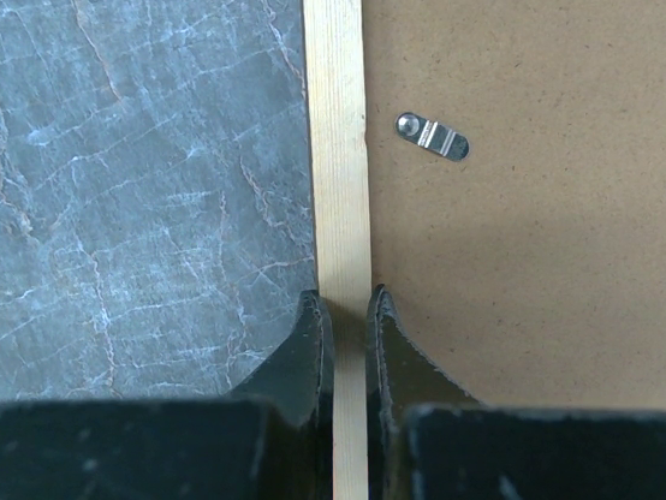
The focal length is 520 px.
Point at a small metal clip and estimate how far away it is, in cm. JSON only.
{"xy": [420, 131], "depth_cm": 14.6}
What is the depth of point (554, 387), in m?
0.17
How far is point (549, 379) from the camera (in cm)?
16.7
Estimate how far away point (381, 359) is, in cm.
9.5
